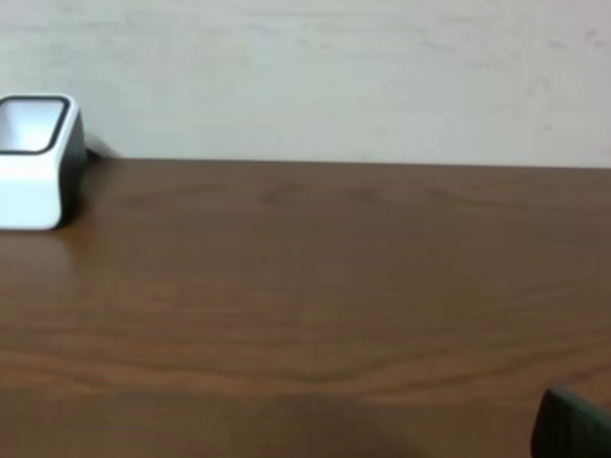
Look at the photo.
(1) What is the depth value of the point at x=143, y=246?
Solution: 17.4 inches.
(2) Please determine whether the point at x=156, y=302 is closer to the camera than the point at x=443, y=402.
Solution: No.
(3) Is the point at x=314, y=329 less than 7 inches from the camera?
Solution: No.
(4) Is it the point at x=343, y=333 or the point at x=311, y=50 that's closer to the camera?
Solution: The point at x=343, y=333.
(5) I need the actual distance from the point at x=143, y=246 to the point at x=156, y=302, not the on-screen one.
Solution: 3.0 inches.
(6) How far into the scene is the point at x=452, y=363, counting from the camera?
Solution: 13.7 inches.
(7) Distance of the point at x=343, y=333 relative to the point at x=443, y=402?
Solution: 3.0 inches.
